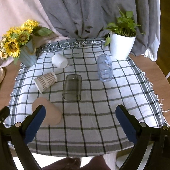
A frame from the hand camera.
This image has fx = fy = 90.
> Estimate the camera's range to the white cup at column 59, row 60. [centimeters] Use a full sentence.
From the viewpoint of this photo, the white cup at column 59, row 60 is 42.2 cm away.
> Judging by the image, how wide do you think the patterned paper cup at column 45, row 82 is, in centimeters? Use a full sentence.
The patterned paper cup at column 45, row 82 is roughly 5.8 cm across.
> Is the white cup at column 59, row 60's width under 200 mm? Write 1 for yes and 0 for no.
1
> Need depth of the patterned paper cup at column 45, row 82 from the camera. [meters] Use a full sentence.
The patterned paper cup at column 45, row 82 sits 0.350 m from the camera.
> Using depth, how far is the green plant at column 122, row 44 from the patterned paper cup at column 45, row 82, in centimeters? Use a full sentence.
The green plant at column 122, row 44 and the patterned paper cup at column 45, row 82 sit about 39.2 cm from each other.
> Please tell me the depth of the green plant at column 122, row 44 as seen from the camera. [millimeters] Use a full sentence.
Along the camera's viewing axis, the green plant at column 122, row 44 is 379 mm out.
